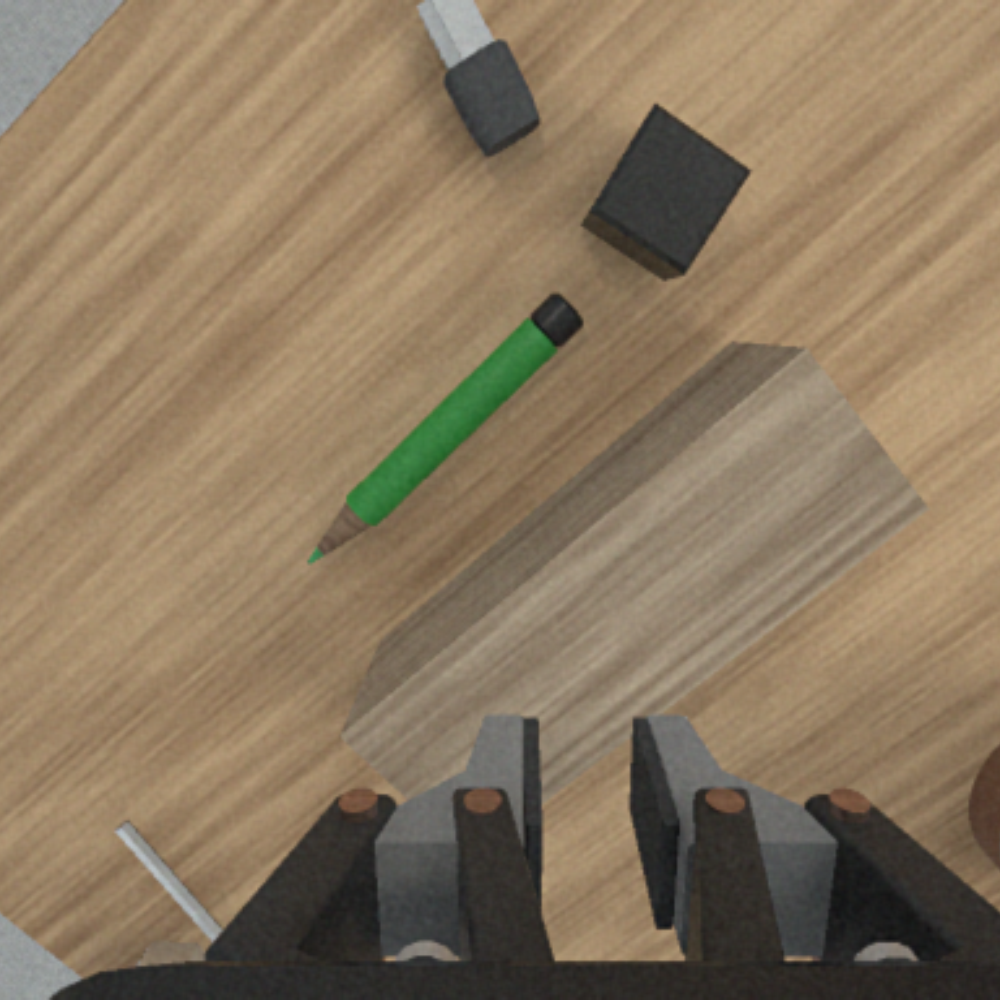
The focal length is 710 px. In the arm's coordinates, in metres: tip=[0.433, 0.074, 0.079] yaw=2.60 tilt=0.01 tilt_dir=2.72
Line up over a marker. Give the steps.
Marker: pixel (454, 420)
Where the gripper would land: (565, 646)
Gap right in the picture ≈ -0.026 m
Gap up in the picture ≈ 0.044 m
Picture right, in the arm's axes = (cos(yaw), sin(yaw)) = (cos(2.60), sin(2.60)) = (-0.857, 0.516)
Picture up, in the arm's axes = (-sin(yaw), cos(yaw)) = (-0.516, -0.857)
Move = gap right × picture right + gap up × picture up = -0.026 × (-0.857, 0.516) + 0.044 × (-0.516, -0.857) = (0.000, -0.051) m
Goal = tip + move = (0.433, 0.074) + (0.000, -0.051) = (0.433, 0.023) m
Length of the move = √(0.000² + (-0.051)²) = 0.051 m
Lined up to begin with (within 0.02 m)? 0.051 ≥ 0.02, so no
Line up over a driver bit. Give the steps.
Driver bit: pixel (167, 878)
Where the gripper would land: (565, 646)
Gap right in the picture ≈ -0.119 m
Gap up in the picture ≈ -0.099 m
Picture right, in the arm's axes = (cos(yaw), sin(yaw)) = (cos(2.60), sin(2.60)) = (-0.857, 0.516)
Picture up, in the arm's axes = (-sin(yaw), cos(yaw)) = (-0.516, -0.857)
Move = gap right × picture right + gap up × picture up = -0.119 × (-0.857, 0.516) + (-0.099) × (-0.516, -0.857) = (0.153, 0.023) m
Goal = tip + move = (0.433, 0.074) + (0.153, 0.023) = (0.586, 0.097) m
Length of the move = √(0.153² + 0.023²) = 0.155 m
Lined up to begin with (within 0.02 m)? 0.155 ≥ 0.02, so no
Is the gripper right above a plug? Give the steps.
Plug: pixel (480, 76)
Where the gripper would land: (565, 646)
Gap right in the picture ≈ -0.019 m
Gap up in the picture ≈ 0.121 m
Picture right, in the arm's axes = (cos(yaw), sin(yaw)) = (cos(2.60), sin(2.60)) = (-0.857, 0.516)
Picture up, in the arm's axes = (-sin(yaw), cos(yaw)) = (-0.516, -0.857)
Move = gap right × picture right + gap up × picture up = -0.019 × (-0.857, 0.516) + 0.121 × (-0.516, -0.857) = (-0.046, -0.114) m
Goal = tip + move = (0.433, 0.074) + (-0.046, -0.114) = (0.387, -0.040) m
Length of the move = √((-0.046)² + (-0.114)²) = 0.123 m
Lined up (within 0.02 m)? 0.123 ≥ 0.02, so no
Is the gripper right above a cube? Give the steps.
Cube: pixel (665, 196)
Where the gripper would land: (565, 646)
Gap right in the picture ≈ 0.020 m
Gap up in the picture ≈ 0.094 m
Picture right, in the arm's axes = (cos(yaw), sin(yaw)) = (cos(2.60), sin(2.60)) = (-0.857, 0.516)
Picture up, in the arm's axes = (-sin(yaw), cos(yaw)) = (-0.516, -0.857)
Move = gap right × picture right + gap up × picture up = 0.020 × (-0.857, 0.516) + 0.094 × (-0.516, -0.857) = (-0.066, -0.070) m
Goal = tip + move = (0.433, 0.074) + (-0.066, -0.070) = (0.367, 0.004) m
Length of the move = √((-0.066)² + (-0.070)²) = 0.096 m
Lined up (within 0.02 m)? 0.096 ≥ 0.02, so no
